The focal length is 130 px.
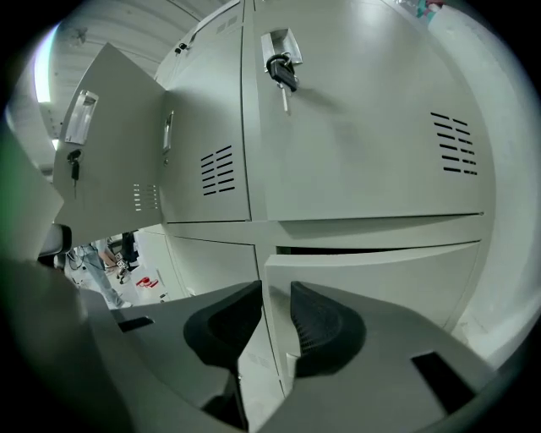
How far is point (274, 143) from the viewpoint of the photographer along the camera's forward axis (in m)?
0.12

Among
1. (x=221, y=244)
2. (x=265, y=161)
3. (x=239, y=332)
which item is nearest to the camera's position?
(x=239, y=332)

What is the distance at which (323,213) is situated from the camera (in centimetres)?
11.0

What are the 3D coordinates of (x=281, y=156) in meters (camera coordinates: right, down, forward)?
(0.008, -0.061, 0.115)

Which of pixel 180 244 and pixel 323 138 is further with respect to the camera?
pixel 180 244

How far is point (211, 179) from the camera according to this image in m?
0.17

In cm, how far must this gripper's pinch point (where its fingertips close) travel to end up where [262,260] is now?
5.4

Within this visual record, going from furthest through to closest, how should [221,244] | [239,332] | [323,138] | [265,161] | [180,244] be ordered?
[180,244], [221,244], [265,161], [323,138], [239,332]

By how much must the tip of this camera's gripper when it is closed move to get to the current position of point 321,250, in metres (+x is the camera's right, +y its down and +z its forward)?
(0.060, -0.019, 0.023)

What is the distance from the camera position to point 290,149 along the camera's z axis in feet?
0.36

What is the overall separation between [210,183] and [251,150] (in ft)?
0.27

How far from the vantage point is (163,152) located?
9.36 inches

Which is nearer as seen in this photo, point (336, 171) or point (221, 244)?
point (336, 171)

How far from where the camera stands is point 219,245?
0.624ft

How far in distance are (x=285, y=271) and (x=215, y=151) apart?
0.598ft

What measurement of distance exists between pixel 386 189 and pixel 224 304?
147 millimetres

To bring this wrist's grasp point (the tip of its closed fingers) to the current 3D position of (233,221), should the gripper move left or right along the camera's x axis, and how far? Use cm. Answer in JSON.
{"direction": "left", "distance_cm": 4.6}

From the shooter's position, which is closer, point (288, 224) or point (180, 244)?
point (288, 224)

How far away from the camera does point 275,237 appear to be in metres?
0.15

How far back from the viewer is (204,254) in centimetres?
21.4

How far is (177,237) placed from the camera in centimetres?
25.1

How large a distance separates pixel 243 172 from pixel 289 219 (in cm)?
8.3

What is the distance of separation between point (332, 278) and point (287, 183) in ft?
0.31

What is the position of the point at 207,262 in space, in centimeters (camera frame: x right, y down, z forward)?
(-12.0, 8.1, 21.4)

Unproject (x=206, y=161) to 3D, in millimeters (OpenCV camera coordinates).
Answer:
(-101, -88, 175)

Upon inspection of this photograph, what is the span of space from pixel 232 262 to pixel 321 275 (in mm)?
133

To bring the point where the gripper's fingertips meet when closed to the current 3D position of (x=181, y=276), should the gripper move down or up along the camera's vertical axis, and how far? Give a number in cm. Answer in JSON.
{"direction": "down", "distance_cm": 10.4}
